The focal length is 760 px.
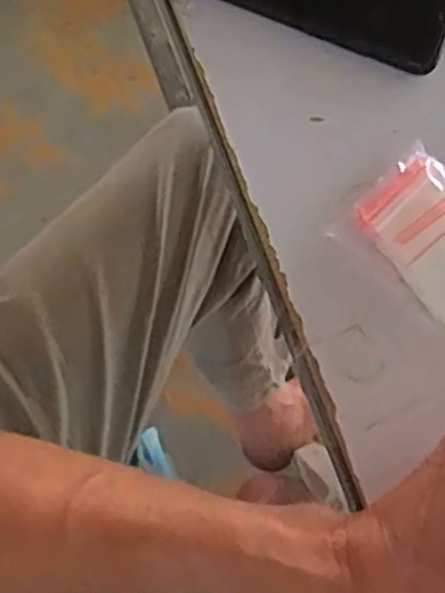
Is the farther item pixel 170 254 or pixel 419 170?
pixel 170 254

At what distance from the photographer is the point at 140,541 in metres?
0.341

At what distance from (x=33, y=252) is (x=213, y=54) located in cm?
23.5

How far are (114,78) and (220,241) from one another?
2.271 feet

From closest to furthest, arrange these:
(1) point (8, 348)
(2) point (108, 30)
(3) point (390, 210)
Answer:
(3) point (390, 210) → (1) point (8, 348) → (2) point (108, 30)

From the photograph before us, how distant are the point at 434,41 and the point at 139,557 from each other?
309mm

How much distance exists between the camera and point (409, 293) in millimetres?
396

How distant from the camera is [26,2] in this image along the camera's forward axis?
48.98 inches

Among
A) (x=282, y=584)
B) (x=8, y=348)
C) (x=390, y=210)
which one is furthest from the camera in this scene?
(x=8, y=348)

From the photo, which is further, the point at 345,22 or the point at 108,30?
the point at 108,30

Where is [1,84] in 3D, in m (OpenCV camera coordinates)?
(-0.346, -0.334, 1.197)

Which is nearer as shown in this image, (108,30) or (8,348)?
(8,348)

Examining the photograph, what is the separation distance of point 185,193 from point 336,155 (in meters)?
0.185

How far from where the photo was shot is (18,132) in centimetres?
117.9

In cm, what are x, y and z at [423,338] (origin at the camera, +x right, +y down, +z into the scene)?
(10.6, 2.2, 39.6)

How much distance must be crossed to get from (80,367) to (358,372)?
8.76 inches

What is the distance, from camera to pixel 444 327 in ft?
1.292

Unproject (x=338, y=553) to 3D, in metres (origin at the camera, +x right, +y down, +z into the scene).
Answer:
(0.050, 0.108, 0.333)

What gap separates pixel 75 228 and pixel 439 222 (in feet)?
0.974

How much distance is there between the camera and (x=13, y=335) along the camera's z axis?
0.542 meters

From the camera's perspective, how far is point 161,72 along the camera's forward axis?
110.6cm

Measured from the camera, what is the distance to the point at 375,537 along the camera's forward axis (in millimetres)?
333

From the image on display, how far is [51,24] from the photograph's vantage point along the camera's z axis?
47.27 inches
